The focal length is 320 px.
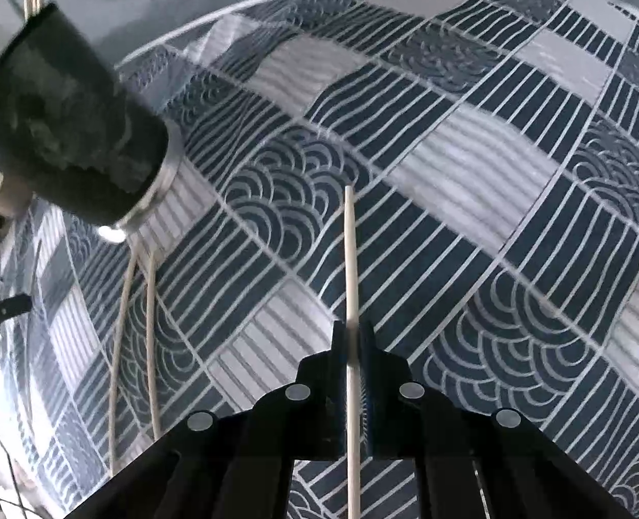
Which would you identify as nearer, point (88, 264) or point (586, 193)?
point (586, 193)

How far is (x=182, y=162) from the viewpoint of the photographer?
21.3 cm

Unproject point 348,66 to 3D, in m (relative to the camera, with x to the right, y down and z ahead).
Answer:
(0.018, -0.139, 0.195)

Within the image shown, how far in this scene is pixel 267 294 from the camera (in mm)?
163

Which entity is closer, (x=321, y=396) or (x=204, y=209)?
(x=321, y=396)

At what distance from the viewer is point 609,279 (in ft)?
0.364

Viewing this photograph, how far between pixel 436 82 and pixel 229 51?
0.647 ft

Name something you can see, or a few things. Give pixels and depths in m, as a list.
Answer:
- round table (501, 143): 0.148 m

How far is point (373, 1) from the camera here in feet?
0.706

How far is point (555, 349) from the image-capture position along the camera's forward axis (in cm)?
11.3

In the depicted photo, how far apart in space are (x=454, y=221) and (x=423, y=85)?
98 millimetres

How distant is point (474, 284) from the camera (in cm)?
13.4

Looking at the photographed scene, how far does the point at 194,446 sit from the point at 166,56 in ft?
1.299

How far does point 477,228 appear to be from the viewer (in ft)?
0.462

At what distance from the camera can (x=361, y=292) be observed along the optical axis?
15.0 cm

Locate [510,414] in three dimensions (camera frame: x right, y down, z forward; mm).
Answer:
(47, 40, 62)

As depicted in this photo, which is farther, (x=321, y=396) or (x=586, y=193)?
(x=586, y=193)

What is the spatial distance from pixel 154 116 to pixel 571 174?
0.282m
